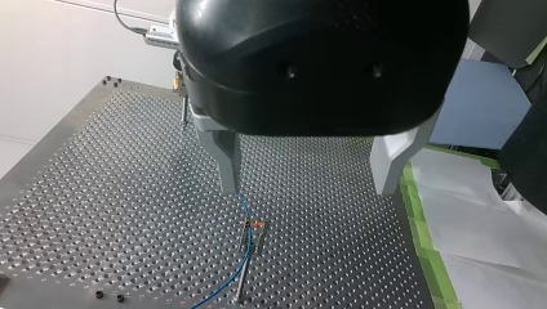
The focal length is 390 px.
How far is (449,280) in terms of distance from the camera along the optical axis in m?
0.731

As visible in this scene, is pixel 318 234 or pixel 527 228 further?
pixel 527 228

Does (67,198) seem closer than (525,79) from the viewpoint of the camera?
Yes

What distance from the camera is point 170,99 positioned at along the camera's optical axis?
3.468 ft

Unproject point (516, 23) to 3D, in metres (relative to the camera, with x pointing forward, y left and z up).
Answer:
(1.345, -0.818, 0.491)

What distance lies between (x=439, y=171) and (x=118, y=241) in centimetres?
80.5

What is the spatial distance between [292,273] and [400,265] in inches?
8.47

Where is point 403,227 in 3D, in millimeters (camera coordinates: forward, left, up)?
(825, -263, -127)

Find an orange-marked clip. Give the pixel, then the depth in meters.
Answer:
[257, 224], 0.724 meters

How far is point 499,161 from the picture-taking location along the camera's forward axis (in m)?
1.139

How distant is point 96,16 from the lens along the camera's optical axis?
57.40 inches

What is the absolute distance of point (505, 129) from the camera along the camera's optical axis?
4.016 ft

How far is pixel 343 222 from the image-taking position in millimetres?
799

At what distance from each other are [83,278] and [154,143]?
1.229 ft

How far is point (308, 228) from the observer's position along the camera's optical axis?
76.4 centimetres

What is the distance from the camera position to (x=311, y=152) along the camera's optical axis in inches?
38.95

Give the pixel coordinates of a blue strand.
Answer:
[249, 249]

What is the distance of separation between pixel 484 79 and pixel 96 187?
51.77 inches

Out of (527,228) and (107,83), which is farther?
(107,83)
